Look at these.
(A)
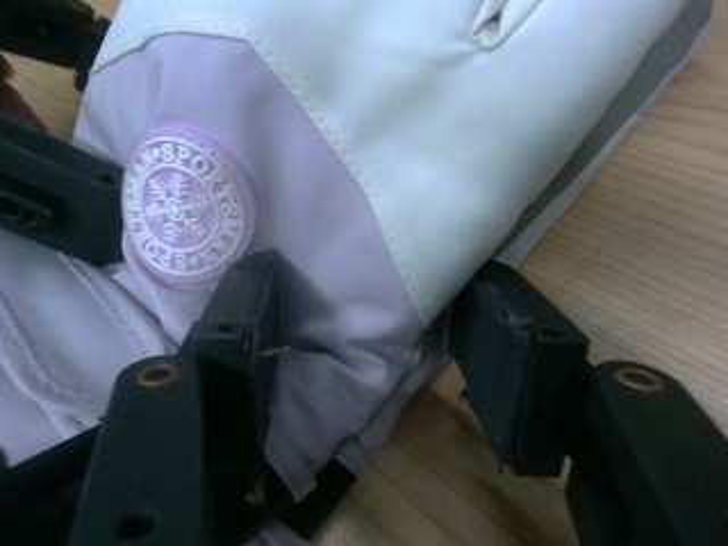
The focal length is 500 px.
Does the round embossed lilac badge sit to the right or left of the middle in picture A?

left

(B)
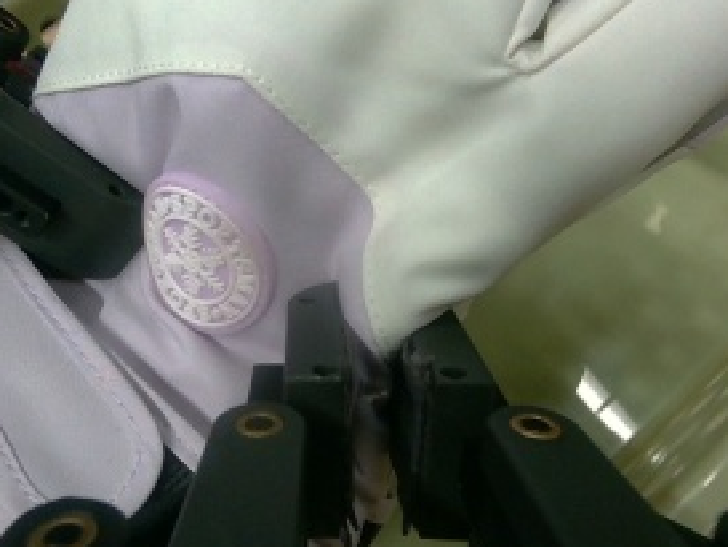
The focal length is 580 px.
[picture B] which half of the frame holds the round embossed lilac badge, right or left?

left

